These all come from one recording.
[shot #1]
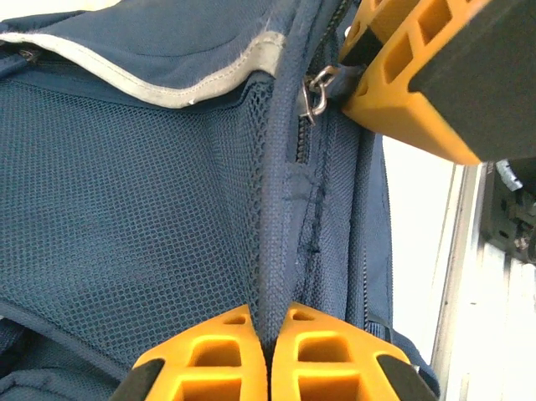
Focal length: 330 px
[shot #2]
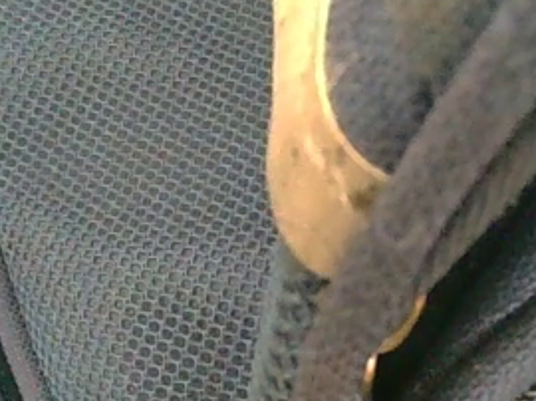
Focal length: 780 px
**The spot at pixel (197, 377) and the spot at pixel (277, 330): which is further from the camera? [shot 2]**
the spot at pixel (197, 377)

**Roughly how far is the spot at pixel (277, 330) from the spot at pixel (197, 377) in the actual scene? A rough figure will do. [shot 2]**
5 cm

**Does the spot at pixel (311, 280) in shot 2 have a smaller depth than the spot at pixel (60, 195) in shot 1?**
yes

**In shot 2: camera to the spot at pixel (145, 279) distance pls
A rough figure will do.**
12 cm

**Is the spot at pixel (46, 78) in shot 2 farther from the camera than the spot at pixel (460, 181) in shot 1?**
no

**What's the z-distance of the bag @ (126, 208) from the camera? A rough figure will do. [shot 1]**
13 cm

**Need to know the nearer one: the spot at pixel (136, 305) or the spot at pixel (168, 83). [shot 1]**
the spot at pixel (136, 305)

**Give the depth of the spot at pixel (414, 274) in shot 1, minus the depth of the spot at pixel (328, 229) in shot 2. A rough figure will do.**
21 cm

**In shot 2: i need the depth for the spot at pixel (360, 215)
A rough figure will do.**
6 cm

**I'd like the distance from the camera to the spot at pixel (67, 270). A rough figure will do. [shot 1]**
12 cm

